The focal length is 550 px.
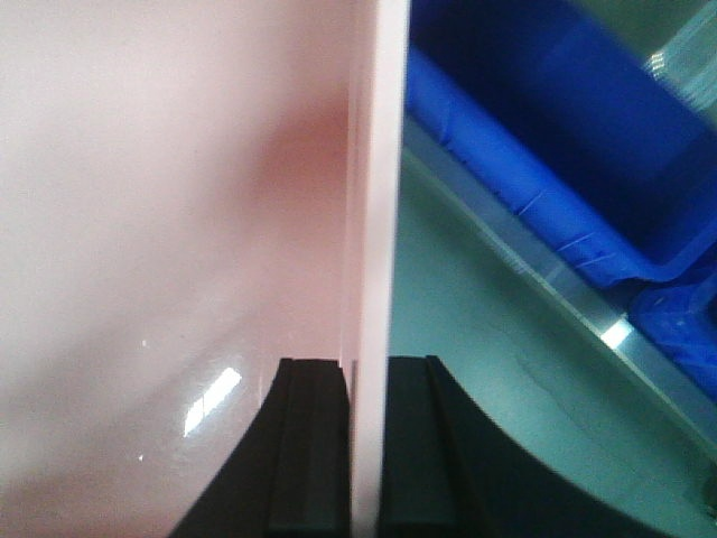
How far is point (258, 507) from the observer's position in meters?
0.071

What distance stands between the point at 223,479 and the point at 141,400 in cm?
14.9

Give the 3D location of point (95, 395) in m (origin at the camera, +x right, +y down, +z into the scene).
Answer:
(-0.097, 0.054, 0.207)

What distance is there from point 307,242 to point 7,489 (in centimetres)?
13.8

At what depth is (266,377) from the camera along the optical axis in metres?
0.212

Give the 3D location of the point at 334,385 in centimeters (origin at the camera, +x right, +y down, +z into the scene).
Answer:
(-0.4, 2.5, 10.2)

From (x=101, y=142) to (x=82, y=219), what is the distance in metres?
0.029

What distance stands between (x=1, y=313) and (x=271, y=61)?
131mm

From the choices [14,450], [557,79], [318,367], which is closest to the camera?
[318,367]

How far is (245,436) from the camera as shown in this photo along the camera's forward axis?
8.6 centimetres

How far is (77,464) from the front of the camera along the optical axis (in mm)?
208

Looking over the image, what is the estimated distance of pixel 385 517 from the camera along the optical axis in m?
0.073

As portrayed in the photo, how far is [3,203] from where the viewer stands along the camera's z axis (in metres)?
0.194

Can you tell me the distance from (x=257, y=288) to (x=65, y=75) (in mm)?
105

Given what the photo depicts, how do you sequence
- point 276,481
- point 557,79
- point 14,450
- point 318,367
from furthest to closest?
point 557,79, point 14,450, point 318,367, point 276,481

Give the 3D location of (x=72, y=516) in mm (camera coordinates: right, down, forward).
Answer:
(-105, 98, 206)

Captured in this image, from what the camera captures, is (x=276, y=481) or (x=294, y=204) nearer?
(x=276, y=481)

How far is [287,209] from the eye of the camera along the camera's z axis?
0.215 m

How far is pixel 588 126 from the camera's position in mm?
814

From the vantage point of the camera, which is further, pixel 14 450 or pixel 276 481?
pixel 14 450

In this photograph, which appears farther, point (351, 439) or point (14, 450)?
point (14, 450)

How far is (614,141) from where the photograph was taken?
2.642 feet

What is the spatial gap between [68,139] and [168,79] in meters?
0.043
